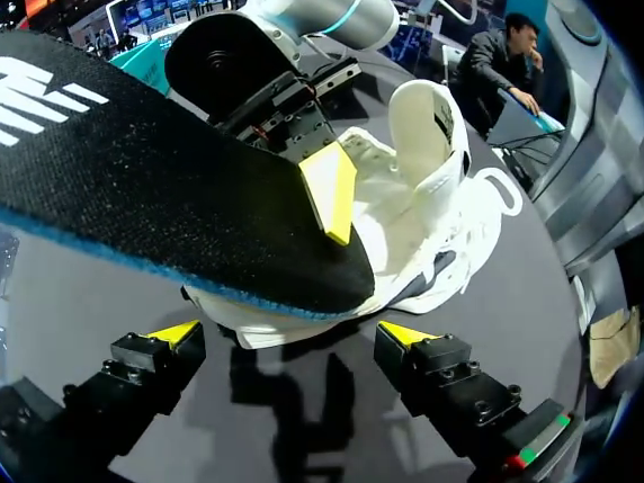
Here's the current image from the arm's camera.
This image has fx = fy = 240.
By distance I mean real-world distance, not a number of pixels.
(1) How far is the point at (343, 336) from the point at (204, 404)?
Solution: 13.2 cm
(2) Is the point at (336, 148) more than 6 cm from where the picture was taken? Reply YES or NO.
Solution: YES
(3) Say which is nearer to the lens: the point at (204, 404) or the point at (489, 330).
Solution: the point at (204, 404)
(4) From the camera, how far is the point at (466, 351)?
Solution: 6.8 cm
